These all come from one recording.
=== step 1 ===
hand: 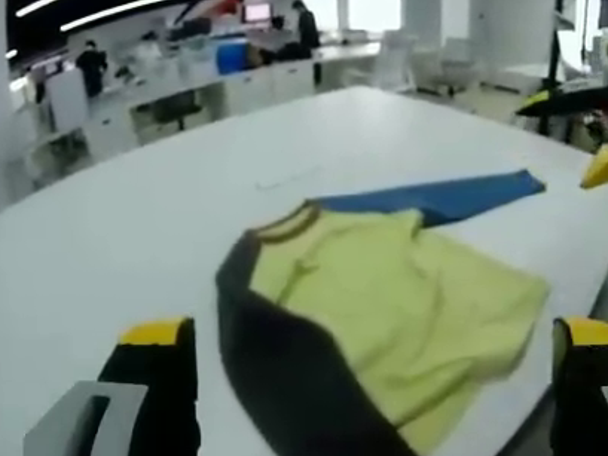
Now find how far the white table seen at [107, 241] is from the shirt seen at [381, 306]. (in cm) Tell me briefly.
My estimate is 52.5 centimeters.

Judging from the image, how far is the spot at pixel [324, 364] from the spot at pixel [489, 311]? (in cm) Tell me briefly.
They're about 19.6 centimeters apart.

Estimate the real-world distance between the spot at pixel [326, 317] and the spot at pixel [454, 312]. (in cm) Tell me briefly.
About 14.7 centimeters, straight-line.

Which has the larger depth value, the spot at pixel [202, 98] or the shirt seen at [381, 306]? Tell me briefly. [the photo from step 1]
The spot at pixel [202, 98], by depth.

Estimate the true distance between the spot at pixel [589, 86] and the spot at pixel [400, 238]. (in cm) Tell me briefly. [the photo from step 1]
roughly 32.3 centimeters

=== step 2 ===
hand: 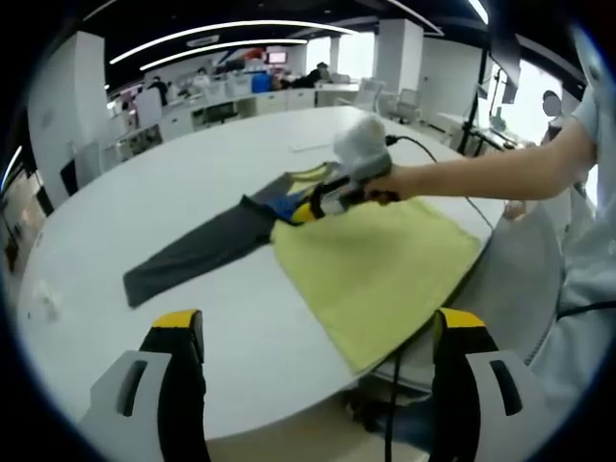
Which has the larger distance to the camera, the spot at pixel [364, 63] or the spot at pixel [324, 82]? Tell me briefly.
Looks like the spot at pixel [364, 63].

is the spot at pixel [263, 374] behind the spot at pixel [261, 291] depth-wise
No

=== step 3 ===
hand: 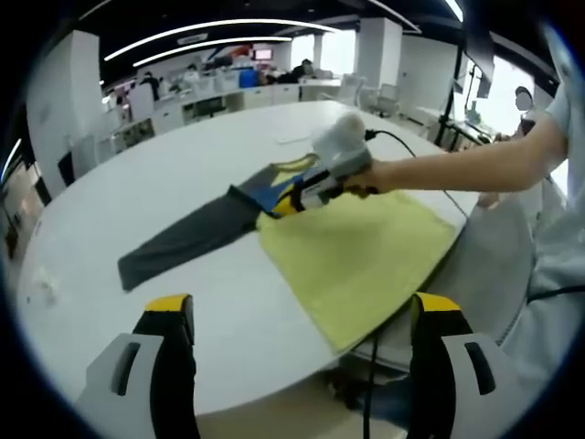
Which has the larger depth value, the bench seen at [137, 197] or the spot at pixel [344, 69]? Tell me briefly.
The spot at pixel [344, 69] sits farther back.

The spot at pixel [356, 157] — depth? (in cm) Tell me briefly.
23.7 centimeters from the camera.

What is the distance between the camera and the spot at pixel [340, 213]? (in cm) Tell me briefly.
Roughly 37.9 centimeters from the viewpoint.

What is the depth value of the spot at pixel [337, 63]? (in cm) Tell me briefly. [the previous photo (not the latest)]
The depth is 467.5 centimeters.

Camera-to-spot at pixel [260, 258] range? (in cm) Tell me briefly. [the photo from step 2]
Somewhere near 31.7 centimeters.

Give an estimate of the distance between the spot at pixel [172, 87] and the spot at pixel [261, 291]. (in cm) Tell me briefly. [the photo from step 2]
Close to 621.3 centimeters.

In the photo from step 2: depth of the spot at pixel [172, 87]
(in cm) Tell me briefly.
I'd estimate 344.3 centimeters.

